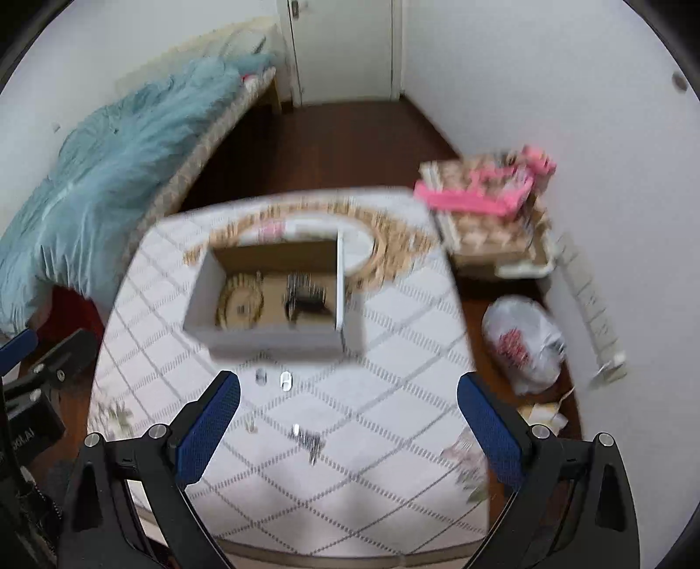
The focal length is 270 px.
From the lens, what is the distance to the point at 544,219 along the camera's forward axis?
645mm

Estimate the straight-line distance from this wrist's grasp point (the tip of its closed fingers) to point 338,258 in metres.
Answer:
0.178

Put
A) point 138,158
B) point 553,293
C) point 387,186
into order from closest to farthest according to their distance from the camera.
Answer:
1. point 138,158
2. point 553,293
3. point 387,186

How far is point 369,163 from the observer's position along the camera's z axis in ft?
4.235

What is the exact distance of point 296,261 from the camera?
0.345m

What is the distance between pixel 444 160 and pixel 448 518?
1.554 meters

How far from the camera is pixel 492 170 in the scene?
761 millimetres

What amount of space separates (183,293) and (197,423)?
14.27 inches

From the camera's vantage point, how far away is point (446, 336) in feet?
1.020

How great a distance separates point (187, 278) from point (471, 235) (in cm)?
70.6

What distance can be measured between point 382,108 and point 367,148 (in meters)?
0.783

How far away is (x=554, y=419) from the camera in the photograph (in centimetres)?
50.1

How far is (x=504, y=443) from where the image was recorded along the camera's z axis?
6.6 cm

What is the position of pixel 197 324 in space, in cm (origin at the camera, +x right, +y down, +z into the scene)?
(-18.2, 3.2, 28.8)

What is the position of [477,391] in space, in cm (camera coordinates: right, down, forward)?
(4.9, 3.5, 9.0)

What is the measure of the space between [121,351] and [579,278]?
41.15 inches

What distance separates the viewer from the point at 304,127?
5.274 feet

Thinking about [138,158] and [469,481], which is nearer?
[469,481]

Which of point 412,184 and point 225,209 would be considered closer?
point 225,209

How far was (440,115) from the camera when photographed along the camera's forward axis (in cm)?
130.0

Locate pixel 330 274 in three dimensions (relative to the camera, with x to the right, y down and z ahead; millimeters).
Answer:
(-23, -31, 362)

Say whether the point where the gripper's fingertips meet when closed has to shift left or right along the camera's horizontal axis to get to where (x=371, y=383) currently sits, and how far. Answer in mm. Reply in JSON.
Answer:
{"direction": "right", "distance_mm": 24}

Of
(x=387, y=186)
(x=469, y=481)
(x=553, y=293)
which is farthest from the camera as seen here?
(x=387, y=186)

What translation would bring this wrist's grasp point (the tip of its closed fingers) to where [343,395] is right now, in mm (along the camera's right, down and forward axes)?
(-7, 69, 153)

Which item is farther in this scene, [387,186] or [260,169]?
[260,169]

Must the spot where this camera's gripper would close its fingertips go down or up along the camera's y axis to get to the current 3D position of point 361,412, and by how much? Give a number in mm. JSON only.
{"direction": "down", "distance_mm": 86}

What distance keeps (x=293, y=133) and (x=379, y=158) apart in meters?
0.689
